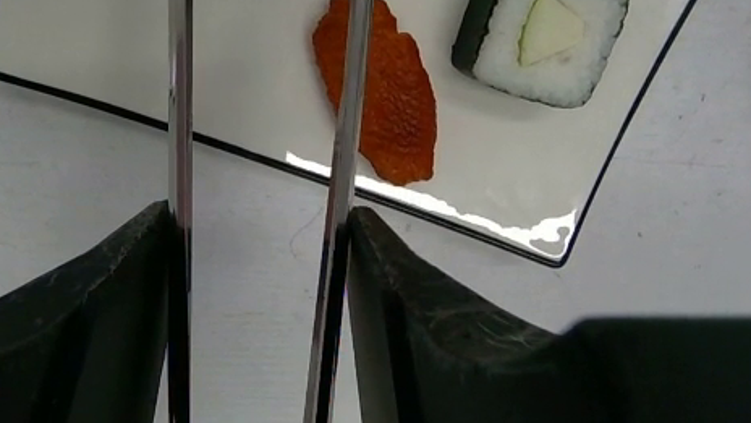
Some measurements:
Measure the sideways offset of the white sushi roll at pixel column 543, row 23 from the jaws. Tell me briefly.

Should be 8.4 centimetres right.

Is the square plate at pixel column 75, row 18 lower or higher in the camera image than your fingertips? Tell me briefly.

The square plate at pixel column 75, row 18 is higher in the camera image.

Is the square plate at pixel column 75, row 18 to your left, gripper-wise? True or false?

true

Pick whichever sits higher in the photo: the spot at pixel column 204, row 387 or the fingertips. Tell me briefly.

In the photo, the fingertips appear higher than the spot at pixel column 204, row 387.

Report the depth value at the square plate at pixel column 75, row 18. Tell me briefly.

20.0 centimetres from the camera.

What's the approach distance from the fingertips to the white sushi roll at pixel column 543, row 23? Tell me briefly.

Something like 7.0 centimetres.

